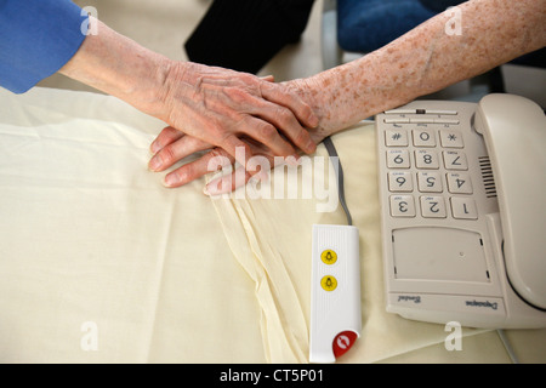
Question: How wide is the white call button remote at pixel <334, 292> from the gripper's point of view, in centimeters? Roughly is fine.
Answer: Approx. 4 centimeters

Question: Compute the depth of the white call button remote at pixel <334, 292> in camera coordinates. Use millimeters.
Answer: Approx. 525 millimeters

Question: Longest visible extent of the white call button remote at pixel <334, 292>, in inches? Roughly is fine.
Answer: Approx. 5 inches

